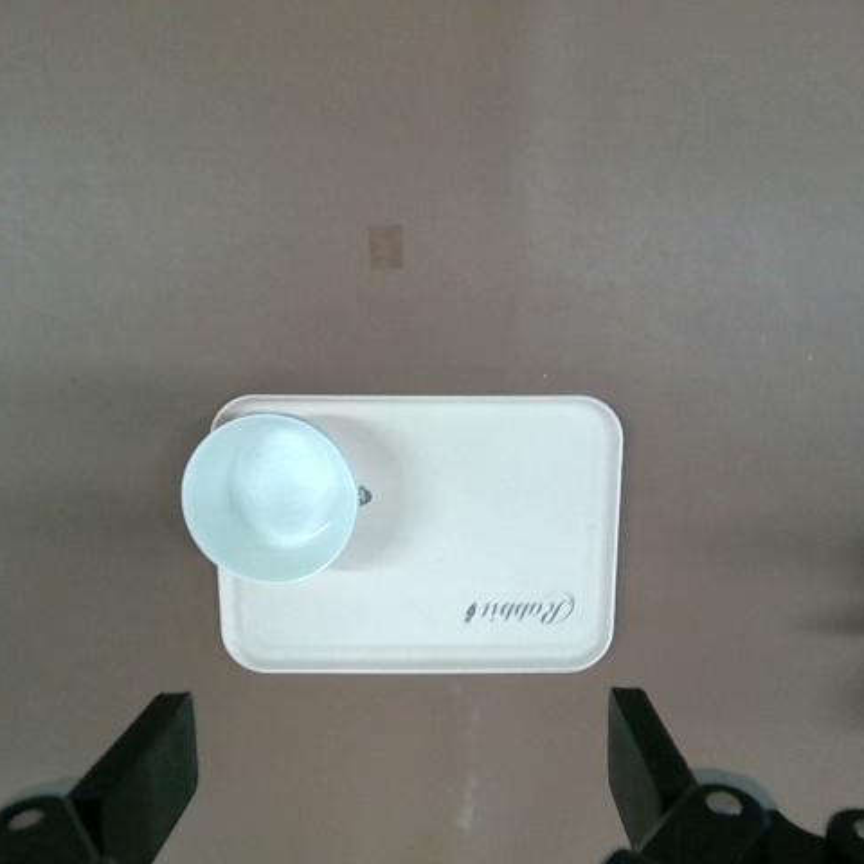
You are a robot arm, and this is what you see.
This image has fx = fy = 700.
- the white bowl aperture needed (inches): 4.7
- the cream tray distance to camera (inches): 21.2
